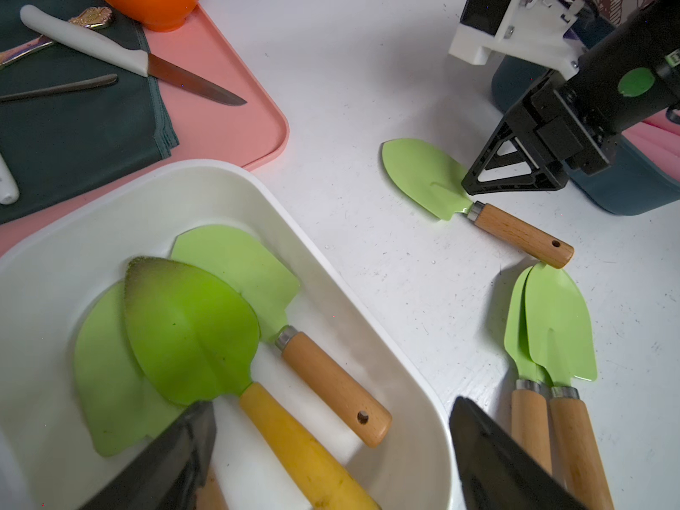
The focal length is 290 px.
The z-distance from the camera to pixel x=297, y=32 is 34.2 centimetres.
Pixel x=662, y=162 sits 29.1 centimetres from the camera.
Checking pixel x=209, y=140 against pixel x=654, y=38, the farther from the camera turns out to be pixel x=209, y=140.
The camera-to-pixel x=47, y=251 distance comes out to 15.0 centimetres.
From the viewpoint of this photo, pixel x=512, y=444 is 7.4 centimetres away.
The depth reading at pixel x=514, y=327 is 24.3 centimetres.
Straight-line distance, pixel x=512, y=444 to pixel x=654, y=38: 22.5 centimetres.
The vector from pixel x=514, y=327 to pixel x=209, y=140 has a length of 31.0 centimetres.
